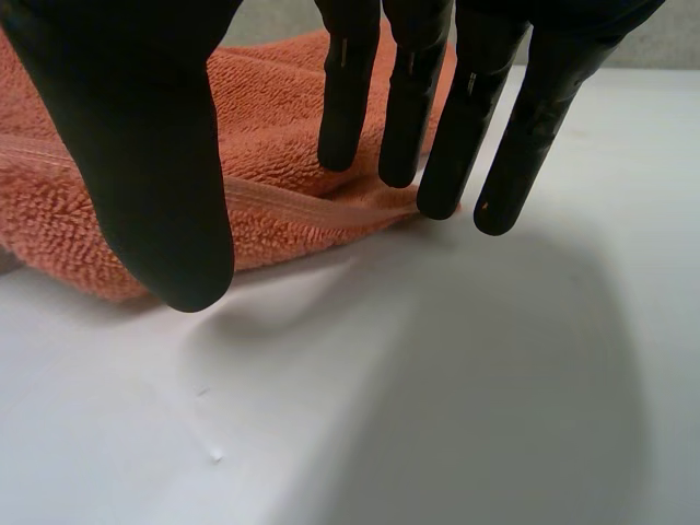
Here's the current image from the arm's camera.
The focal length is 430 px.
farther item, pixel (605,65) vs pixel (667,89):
pixel (605,65)
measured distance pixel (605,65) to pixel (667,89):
143mm
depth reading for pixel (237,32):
766mm
